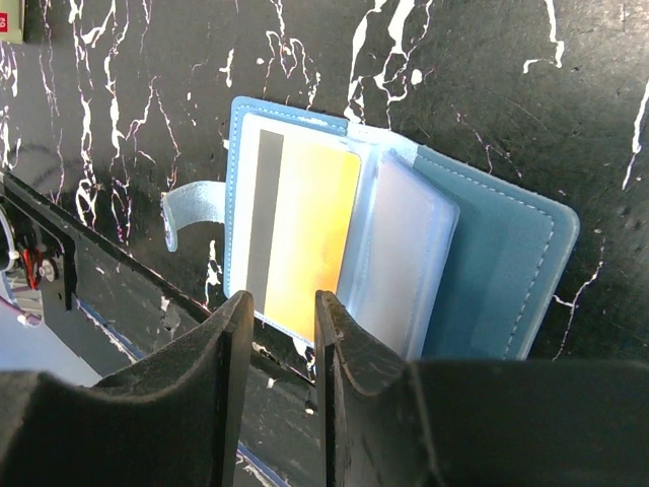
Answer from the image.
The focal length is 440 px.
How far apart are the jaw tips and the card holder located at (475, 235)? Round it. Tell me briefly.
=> The separation between the fingertips and the card holder located at (475, 235) measures 0.07 meters.
